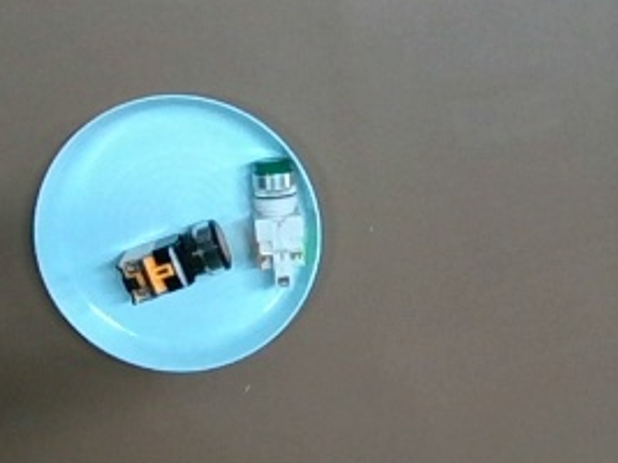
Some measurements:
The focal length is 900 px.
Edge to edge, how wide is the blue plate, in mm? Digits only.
185
